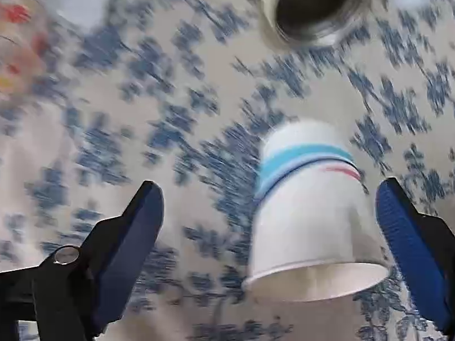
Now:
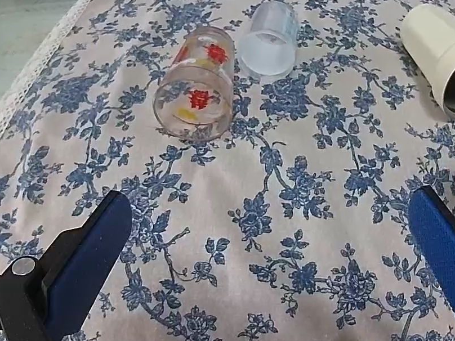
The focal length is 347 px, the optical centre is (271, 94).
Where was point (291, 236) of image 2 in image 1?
[85, 206]
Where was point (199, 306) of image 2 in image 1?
hidden
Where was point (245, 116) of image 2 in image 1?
[54, 75]
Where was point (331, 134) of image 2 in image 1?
[141, 83]
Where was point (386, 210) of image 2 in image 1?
[192, 169]
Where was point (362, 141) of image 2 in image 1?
[176, 86]
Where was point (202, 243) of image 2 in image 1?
[2, 220]
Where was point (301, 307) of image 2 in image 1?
hidden
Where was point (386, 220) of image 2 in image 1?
[191, 181]
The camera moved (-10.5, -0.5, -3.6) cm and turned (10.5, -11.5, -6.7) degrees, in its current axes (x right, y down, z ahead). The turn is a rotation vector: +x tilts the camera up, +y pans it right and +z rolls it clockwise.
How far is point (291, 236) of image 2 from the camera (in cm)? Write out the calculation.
Match in image 1: (85, 206)
Lens distortion: too large to triangulate
Depth by eye ≈ 23.2 cm
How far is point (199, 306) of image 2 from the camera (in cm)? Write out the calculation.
Match in image 1: hidden, so can't triangulate
Depth by eye ≈ 18.7 cm
